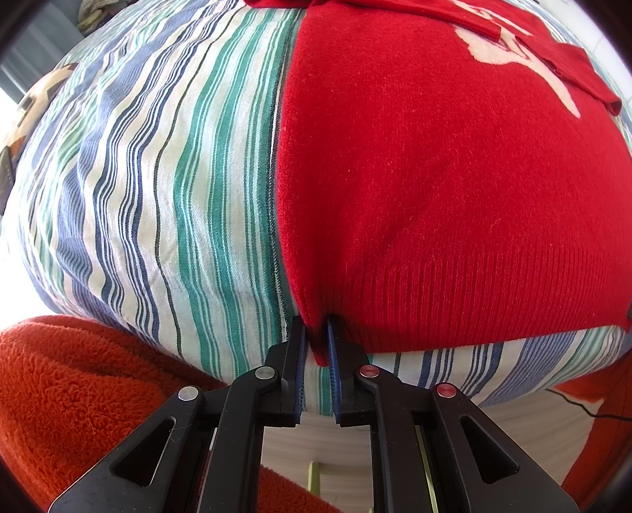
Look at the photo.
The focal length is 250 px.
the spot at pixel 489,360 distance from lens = 10.0 cm
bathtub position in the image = not in frame
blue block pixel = no blue block visible
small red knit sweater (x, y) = 437,186
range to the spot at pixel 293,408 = 6.4 cm
